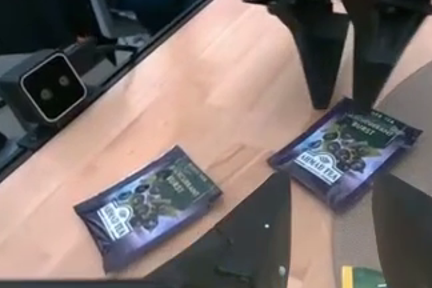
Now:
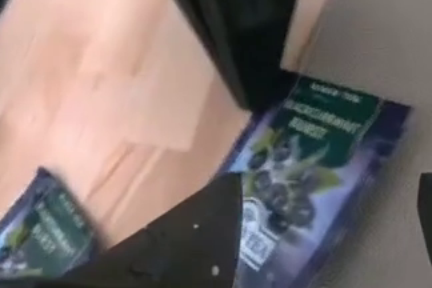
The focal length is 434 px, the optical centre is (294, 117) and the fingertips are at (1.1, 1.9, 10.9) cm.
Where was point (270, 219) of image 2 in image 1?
[338, 164]
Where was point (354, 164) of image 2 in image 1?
[387, 149]
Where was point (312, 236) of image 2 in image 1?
[362, 175]
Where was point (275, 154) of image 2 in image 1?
[342, 136]
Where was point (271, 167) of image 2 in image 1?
[340, 141]
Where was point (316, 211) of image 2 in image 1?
[365, 165]
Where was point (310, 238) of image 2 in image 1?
[361, 176]
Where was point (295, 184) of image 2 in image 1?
[354, 151]
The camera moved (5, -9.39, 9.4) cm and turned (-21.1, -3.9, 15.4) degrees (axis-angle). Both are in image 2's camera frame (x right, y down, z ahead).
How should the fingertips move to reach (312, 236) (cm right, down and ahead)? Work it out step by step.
Match in image 1: (362, 175)
Lens distortion: small
Corrected for the turn = (362, 175) rotated by (21.1, 3.9, -15.4) degrees = (386, -11)
Shift in y = -11 - 236 = -247 px
Pixels from centre = -11 - 117 = -128 px
Depth = (focal length · move down - pixels from centre · move ahead) / shift = (434 · (-9.39) - (-128) · 9.4) / (-247) = (-4075.26 - (-1203.2)) / (-247) = -2872.06 / (-247) = 11.6 cm
Right of the camera = (x - centre x) · depth / focal length = (312 - 294) · 11.6 / 434 = 0.5 cm
Down from the camera = (y - centre y) · depth / focal length = (236 - 117) · 11.6 / 434 = 3.2 cm
Offset = (right, down, depth) - fingertips = (0.5, 3.2, 11.6) - (1.1, 1.9, 10.9) = (-0.6, 1.3, 0.7) cm
If I closed now, would that point be between the fingertips? maybe
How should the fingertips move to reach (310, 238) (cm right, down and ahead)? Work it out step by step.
Match in image 1: (361, 176)
Lens distortion: small
Corrected for the turn = (361, 176) rotated by (21.1, 3.9, -15.4) degrees = (386, -10)
Shift in y = -10 - 238 = -248 px
Pixels from centre = -10 - 117 = -127 px
Depth = (focal length · move down - pixels from centre · move ahead) / shift = (434 · (-9.39) - (-127) · 9.4) / (-248) = (-4075.26 - (-1193.8)) / (-248) = -2881.46 / (-248) = 11.6 cm
Right of the camera = (x - centre x) · depth / focal length = (310 - 294) · 11.6 / 434 = 0.4 cm
Down from the camera = (y - centre y) · depth / focal length = (238 - 117) · 11.6 / 434 = 3.2 cm
Offset = (right, down, depth) - fingertips = (0.4, 3.2, 11.6) - (1.1, 1.9, 10.9) = (-0.7, 1.3, 0.7) cm
If I closed now, would that point be between the fingertips? maybe
